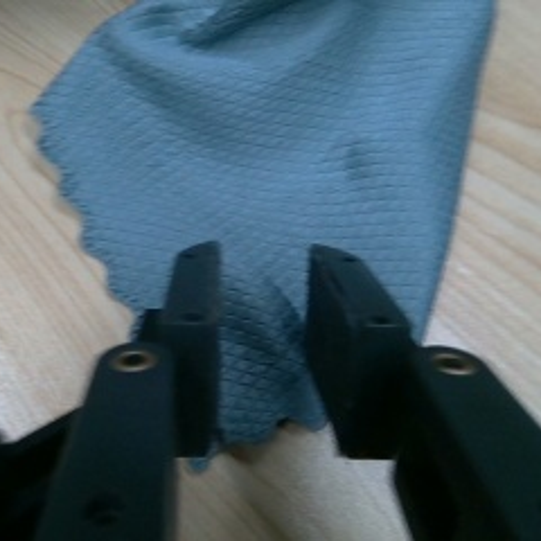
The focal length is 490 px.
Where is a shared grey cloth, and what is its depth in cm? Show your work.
Pixel: (255, 120)
Edges: (84, 222), (451, 222)
Size in pixels = 451 − 84 = 367 px
Actual size ≈ 8.6 cm
Distance from the camera = focal length × actual size ÷ size in pixels = 490 × 8.6 ÷ 367 = 11.5 cm
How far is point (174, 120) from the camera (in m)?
0.12
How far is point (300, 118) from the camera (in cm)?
12.3
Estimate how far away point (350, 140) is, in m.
0.12
